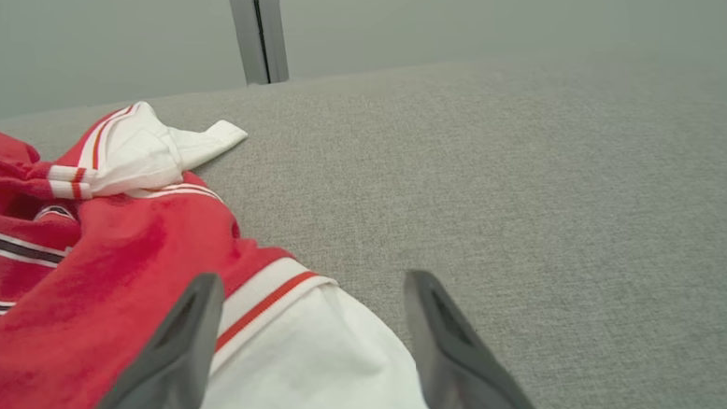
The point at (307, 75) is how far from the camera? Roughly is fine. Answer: 0.79m
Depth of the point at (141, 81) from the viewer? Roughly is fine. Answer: 0.76m
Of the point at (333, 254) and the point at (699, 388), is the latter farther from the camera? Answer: no
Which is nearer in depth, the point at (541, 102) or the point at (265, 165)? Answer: the point at (265, 165)
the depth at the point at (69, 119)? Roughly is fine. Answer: 0.38m
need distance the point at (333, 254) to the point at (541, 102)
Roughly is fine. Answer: 0.22m
